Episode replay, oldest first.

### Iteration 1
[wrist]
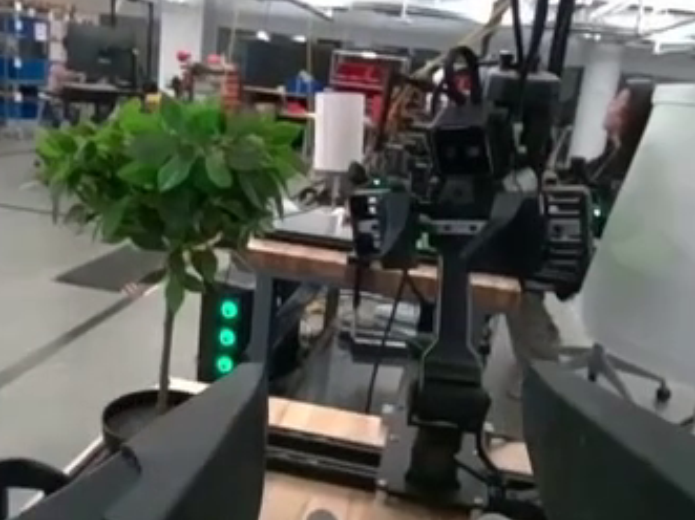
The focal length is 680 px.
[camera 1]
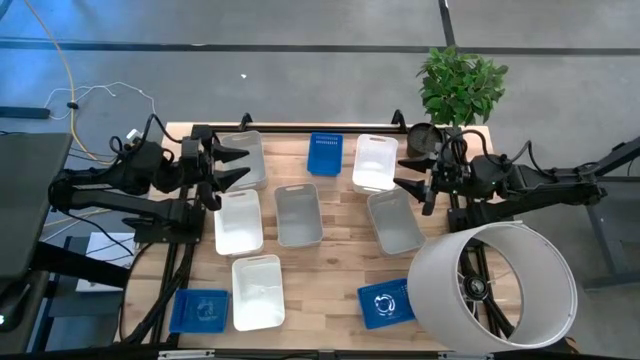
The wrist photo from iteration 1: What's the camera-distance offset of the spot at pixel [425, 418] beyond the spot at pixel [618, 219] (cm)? About 21.4 cm.

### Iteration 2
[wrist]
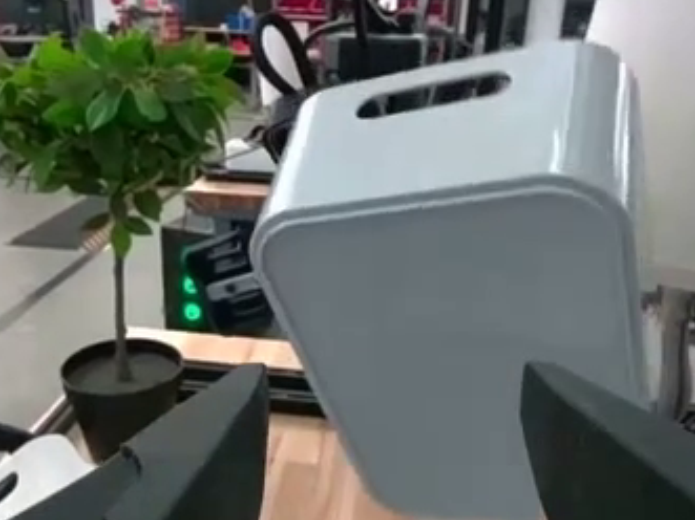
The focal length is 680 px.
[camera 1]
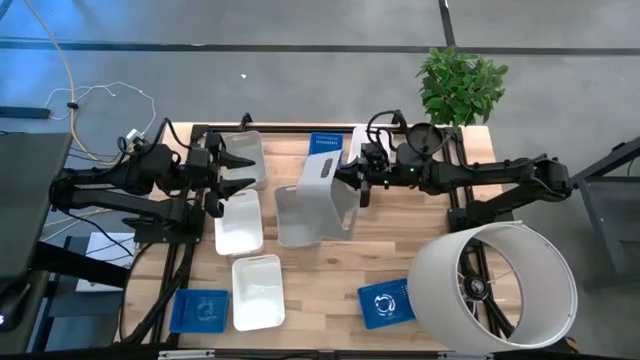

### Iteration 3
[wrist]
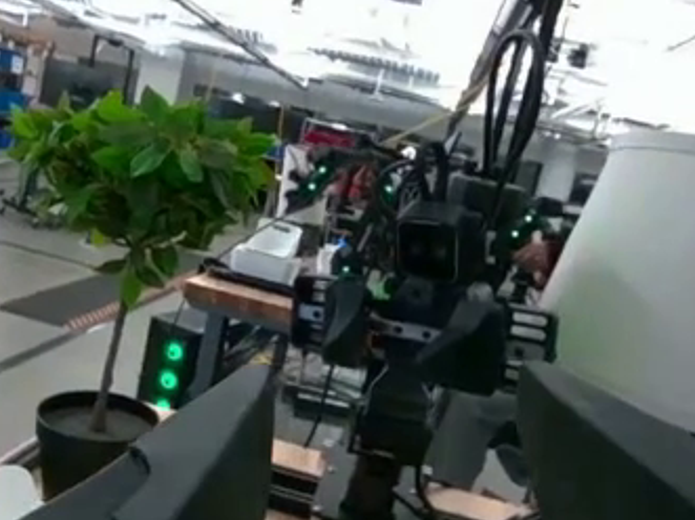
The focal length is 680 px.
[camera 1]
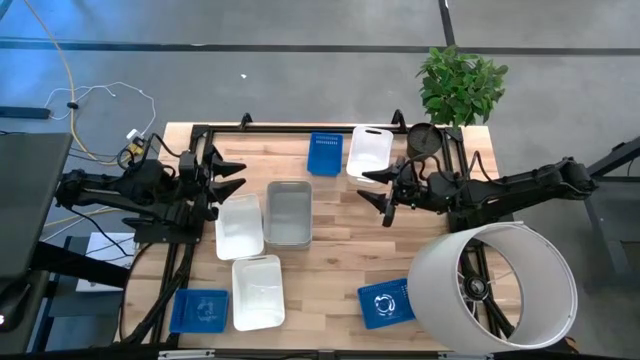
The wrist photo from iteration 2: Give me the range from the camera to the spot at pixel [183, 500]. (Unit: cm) About 6.2 cm.
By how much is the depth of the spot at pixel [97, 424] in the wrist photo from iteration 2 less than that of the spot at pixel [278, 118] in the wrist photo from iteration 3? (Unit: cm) 498.0 cm.
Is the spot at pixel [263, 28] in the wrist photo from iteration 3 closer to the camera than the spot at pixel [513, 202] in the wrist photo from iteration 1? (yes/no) No.
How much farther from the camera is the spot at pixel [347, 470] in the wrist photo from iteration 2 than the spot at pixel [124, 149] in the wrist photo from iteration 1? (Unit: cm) 11.7 cm.
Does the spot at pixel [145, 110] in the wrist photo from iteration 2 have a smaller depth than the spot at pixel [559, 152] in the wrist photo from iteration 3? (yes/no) Yes.
